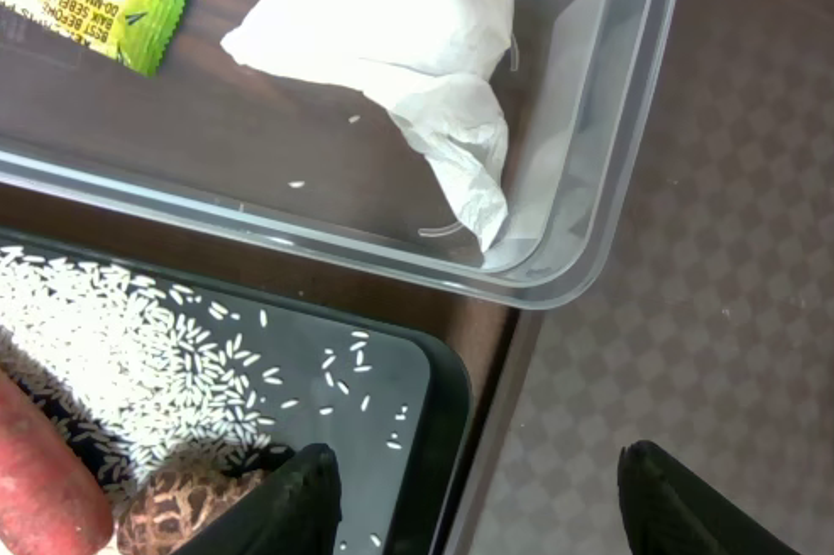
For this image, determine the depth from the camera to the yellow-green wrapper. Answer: 18.6 centimeters.
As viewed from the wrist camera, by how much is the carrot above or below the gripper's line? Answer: Down 6.8 centimeters.
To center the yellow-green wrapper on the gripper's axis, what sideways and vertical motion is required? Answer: Left 12.5 centimeters, up 7.2 centimeters.
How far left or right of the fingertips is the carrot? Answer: Left 14.5 centimeters.
